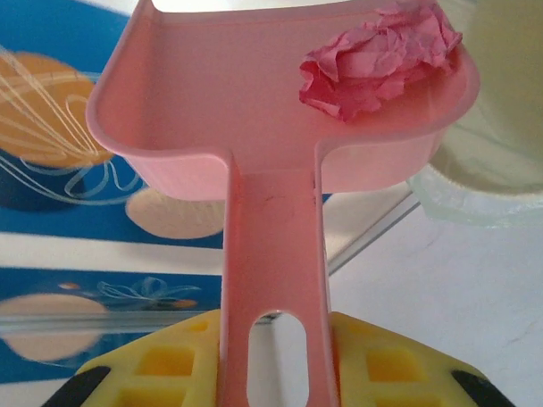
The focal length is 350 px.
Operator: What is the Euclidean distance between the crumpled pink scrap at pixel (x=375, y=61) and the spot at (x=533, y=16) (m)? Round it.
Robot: 0.19
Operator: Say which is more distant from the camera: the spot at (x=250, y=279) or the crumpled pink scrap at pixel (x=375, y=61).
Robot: crumpled pink scrap at pixel (x=375, y=61)
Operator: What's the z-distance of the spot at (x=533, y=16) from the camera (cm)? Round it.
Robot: 25
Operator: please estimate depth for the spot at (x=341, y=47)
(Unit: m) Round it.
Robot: 0.15
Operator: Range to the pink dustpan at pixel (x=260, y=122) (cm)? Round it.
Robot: 16
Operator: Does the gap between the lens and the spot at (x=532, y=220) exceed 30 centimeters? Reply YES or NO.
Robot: NO
